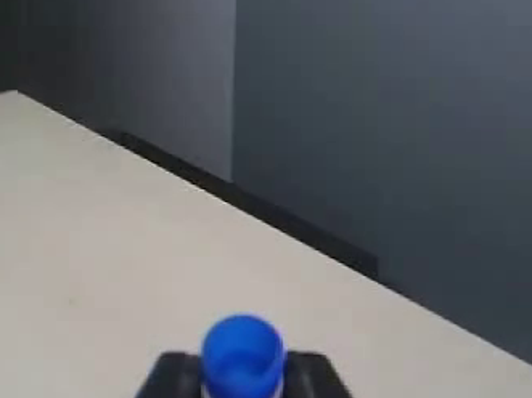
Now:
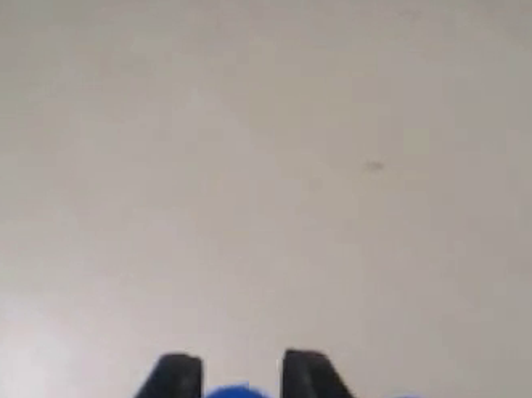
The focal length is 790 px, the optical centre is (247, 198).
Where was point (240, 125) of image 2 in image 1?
out of view
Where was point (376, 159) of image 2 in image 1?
[68, 295]
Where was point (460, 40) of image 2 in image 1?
[120, 217]
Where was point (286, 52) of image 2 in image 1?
[3, 234]
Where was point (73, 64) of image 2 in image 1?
out of view
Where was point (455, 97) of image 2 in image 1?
[117, 252]
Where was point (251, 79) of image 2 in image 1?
out of view
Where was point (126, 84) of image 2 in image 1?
out of view
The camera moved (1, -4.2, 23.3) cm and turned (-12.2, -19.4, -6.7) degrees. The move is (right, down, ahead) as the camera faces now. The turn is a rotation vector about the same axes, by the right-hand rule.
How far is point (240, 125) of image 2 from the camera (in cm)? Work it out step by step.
In image 1: out of view, so can't triangulate
Depth by eye ≈ 40.4 cm
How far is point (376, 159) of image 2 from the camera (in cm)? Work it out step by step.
In image 1: (68, 295)
Lens distortion: small
Corrected for the turn = (68, 295) rotated by (12.2, 19.4, 6.7) degrees = (339, 119)
Disparity in y = 119 - 159 = -40 px
Pixels from centre = 119 - 198 = -79 px
Depth = (focal length · move down - pixels from centre · move ahead) / disparity = (790 · (-4.2) - (-79) · 23.3) / (-40) = (-3318 - (-1840.7)) / (-40) = -1477.3 / (-40) = 36.9 cm
